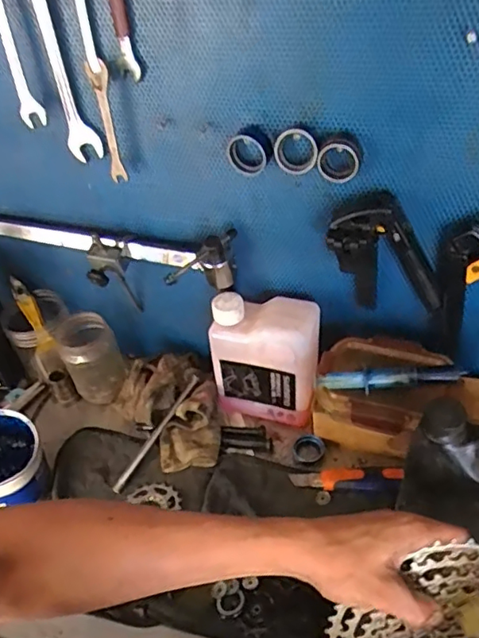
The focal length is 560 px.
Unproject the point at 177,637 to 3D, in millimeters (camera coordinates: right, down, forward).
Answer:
(-62, 321, 539)

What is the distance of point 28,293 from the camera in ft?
2.57

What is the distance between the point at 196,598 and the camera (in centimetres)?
56.1

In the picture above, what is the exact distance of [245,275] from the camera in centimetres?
65.6

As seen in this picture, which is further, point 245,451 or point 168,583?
point 245,451

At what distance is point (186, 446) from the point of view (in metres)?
0.69

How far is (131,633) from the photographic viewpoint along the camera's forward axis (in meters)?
0.54

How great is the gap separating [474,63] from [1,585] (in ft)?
1.71

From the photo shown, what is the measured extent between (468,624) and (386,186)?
38.2cm

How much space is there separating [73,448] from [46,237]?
0.886ft

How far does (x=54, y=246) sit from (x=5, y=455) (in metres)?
0.26

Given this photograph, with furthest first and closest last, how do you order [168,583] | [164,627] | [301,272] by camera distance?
[301,272] → [164,627] → [168,583]

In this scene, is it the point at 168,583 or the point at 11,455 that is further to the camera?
the point at 11,455

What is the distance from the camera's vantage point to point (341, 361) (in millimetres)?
641

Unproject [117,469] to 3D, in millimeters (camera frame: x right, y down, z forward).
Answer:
(-157, 194, 702)

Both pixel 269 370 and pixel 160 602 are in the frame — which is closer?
pixel 160 602

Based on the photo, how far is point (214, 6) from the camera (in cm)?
50.3

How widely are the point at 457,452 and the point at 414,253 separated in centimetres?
19.8

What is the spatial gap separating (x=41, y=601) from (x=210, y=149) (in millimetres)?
426

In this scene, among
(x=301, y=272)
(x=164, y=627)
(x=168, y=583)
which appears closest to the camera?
(x=168, y=583)

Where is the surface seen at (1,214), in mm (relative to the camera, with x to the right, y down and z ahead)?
(-308, -133, 734)

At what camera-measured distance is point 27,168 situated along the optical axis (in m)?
0.66

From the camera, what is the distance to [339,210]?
1.864ft
